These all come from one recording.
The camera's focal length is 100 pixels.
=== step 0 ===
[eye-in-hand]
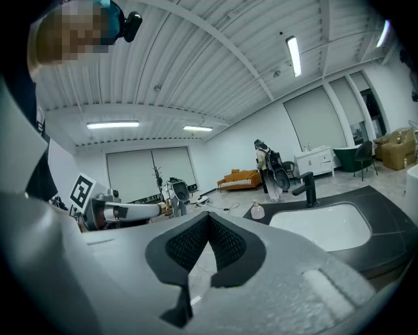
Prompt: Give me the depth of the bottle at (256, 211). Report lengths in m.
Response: It's about 0.49 metres away.

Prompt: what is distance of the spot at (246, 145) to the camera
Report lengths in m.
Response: 3.67 metres or so.

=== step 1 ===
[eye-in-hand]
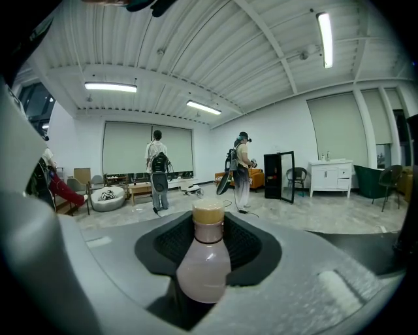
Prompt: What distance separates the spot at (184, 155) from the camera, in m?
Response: Estimated at 4.16 metres.

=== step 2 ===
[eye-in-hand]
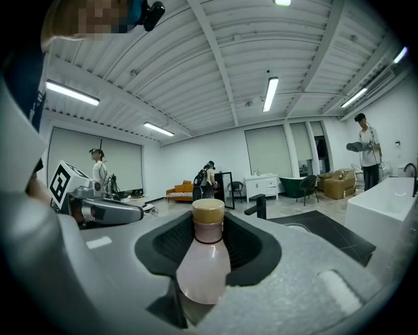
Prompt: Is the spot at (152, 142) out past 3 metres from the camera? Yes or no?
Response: Yes

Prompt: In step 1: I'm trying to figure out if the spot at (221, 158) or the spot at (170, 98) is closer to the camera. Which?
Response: The spot at (170, 98), by the look of it.

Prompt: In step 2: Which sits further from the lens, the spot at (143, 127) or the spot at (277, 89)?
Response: The spot at (143, 127), it's more distant.

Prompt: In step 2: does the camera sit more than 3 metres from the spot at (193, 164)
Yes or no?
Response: Yes

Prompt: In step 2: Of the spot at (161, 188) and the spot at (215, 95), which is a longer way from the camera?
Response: The spot at (161, 188) is the farther one.

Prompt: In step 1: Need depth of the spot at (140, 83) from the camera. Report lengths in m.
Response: I'd say 1.64 metres.

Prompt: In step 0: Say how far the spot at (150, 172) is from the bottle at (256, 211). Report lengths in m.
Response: It's about 3.93 metres.

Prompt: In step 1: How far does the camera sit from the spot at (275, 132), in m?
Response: The spot at (275, 132) sits about 2.58 metres away.

